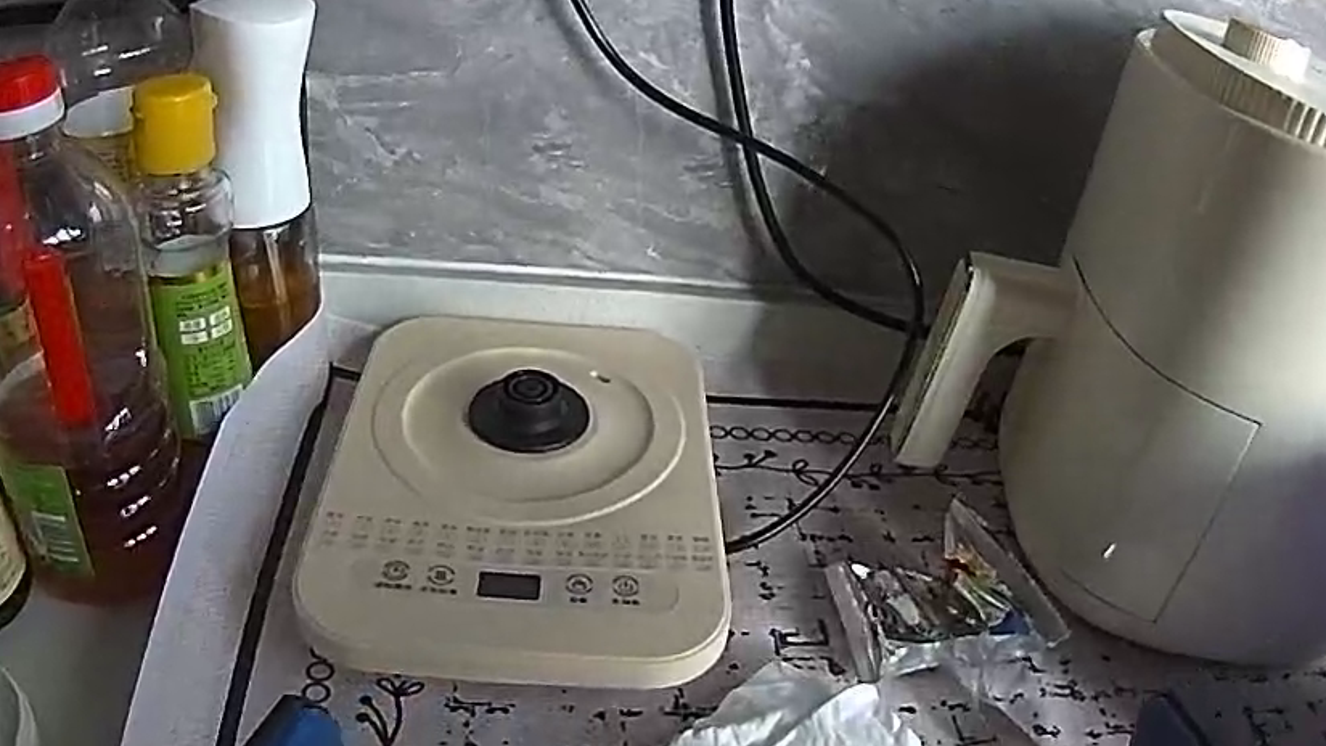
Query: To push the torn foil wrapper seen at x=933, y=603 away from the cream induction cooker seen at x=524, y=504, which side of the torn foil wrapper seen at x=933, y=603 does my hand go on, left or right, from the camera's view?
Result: left
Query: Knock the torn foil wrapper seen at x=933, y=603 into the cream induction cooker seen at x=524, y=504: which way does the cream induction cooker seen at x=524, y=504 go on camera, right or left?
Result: left
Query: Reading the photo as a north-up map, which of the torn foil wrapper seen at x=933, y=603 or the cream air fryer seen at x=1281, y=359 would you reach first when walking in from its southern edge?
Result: the torn foil wrapper
